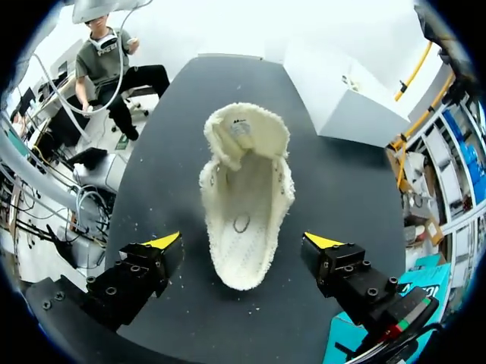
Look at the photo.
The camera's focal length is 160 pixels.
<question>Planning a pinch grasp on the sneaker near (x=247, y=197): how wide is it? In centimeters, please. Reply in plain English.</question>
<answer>It measures about 9.5 centimeters.</answer>
